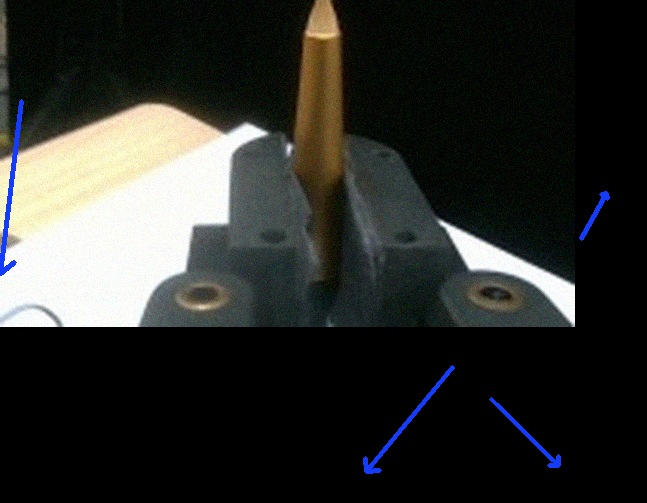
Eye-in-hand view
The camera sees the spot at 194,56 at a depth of 1376 mm.
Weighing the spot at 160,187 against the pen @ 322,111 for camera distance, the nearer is the pen @ 322,111.
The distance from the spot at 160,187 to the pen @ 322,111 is 384 mm.
